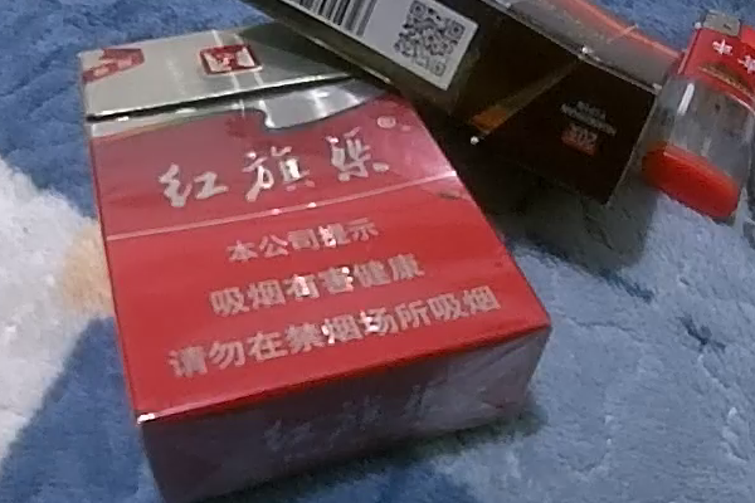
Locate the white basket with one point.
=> I can't see the white basket here.
Where in the image do you see a dark brown box, and how far from the camera (in mm)?
=> (429, 42), 126 mm
Point to a red lighter.
=> (712, 116)
